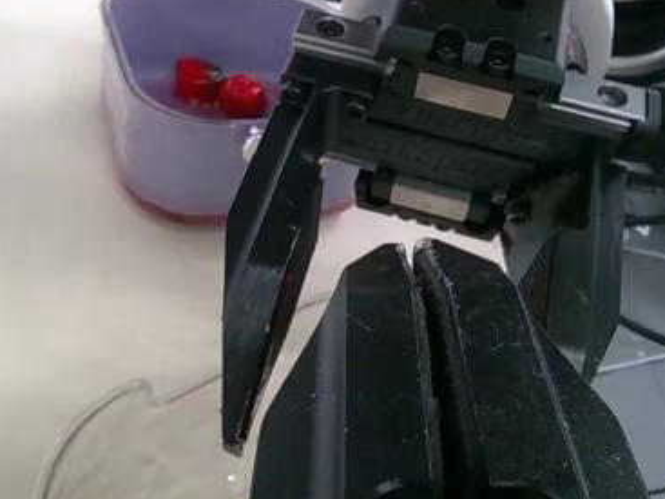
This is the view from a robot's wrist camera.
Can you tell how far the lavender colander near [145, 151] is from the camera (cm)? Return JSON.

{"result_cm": 34.4}

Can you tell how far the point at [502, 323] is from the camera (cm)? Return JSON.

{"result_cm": 7.1}

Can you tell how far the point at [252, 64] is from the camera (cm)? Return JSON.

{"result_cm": 46.6}

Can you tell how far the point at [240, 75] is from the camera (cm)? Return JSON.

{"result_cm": 46.4}

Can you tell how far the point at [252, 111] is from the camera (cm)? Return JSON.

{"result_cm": 42.8}

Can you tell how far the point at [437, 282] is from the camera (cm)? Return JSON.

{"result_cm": 7.8}

